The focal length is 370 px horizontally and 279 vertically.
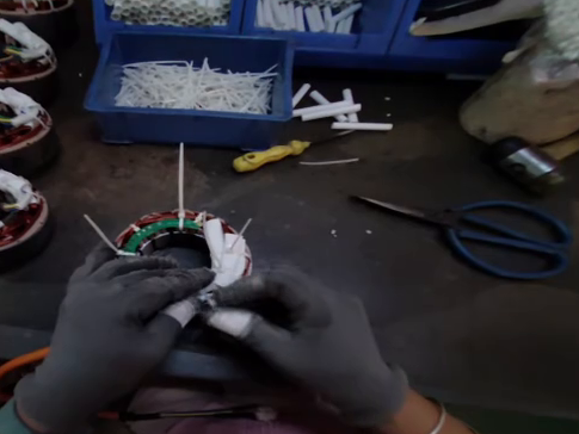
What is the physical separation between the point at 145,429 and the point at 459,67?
66.1 cm

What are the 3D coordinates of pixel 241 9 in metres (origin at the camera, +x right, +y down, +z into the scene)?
(-0.055, -0.278, 0.433)

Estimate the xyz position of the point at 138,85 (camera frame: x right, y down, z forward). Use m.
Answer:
(-0.168, -0.194, 0.420)

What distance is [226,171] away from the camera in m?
0.408

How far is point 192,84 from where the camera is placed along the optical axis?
424 millimetres

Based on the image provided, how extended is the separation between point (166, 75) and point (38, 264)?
12.08 inches

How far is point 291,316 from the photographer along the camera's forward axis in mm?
230

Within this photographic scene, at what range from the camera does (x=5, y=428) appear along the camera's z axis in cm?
16.2

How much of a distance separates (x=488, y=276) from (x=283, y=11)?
47.8 cm

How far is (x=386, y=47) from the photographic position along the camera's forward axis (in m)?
0.473

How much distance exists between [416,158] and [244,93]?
0.208 meters

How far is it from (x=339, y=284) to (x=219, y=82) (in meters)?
0.312

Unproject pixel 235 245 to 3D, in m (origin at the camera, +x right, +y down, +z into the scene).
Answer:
(-0.043, 0.030, 0.299)

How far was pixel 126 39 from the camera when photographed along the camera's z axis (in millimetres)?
430

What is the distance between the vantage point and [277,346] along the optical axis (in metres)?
0.221

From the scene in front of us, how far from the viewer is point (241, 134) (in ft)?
1.289

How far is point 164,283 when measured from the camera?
0.224 meters
